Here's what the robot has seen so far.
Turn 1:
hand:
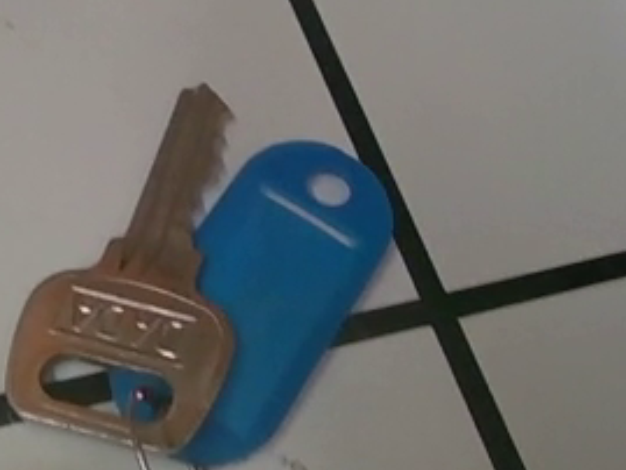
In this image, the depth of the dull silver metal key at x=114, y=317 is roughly 10.8 centimeters.
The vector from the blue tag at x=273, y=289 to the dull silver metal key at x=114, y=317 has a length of 2.0 centimeters.
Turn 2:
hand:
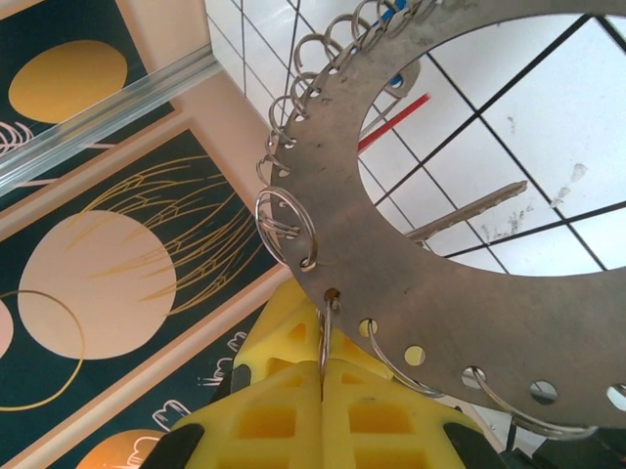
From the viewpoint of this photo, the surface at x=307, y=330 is 10.3 centimeters away.
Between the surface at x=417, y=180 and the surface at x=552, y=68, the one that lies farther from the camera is the surface at x=417, y=180.
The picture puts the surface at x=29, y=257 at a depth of 65.7 centimeters.
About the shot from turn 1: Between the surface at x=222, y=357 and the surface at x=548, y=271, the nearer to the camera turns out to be the surface at x=222, y=357.
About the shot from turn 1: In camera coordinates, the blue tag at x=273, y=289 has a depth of 11.6 centimeters.
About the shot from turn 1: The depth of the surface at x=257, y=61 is 13.5 centimeters.
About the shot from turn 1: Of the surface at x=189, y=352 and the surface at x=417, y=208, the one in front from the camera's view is the surface at x=189, y=352.
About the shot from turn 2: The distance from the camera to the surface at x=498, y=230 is 34.2 centimeters.
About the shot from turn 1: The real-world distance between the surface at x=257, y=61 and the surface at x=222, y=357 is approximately 4.8 centimeters.
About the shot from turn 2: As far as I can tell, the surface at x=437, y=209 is 40.2 centimeters from the camera.
